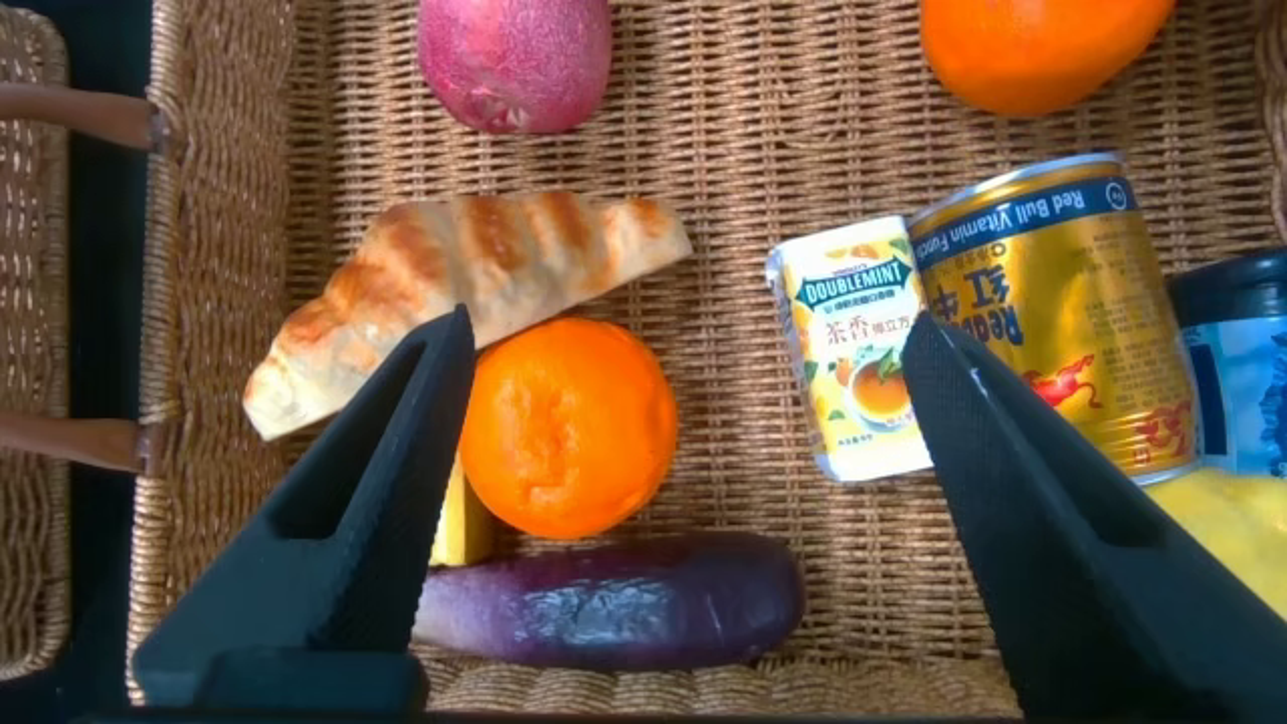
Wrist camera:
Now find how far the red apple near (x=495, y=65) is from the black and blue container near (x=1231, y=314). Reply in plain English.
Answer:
9.6 inches
